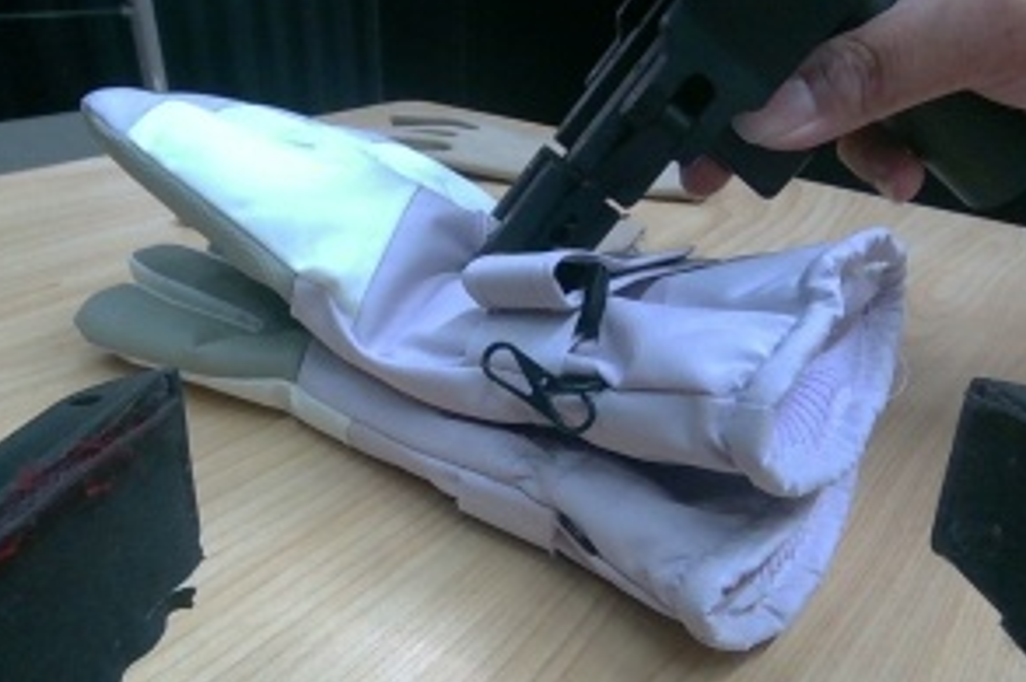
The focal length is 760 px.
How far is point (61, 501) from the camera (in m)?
0.063
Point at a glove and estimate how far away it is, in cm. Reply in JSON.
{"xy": [712, 365], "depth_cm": 14.6}
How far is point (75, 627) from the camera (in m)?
0.066
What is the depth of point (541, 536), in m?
0.184
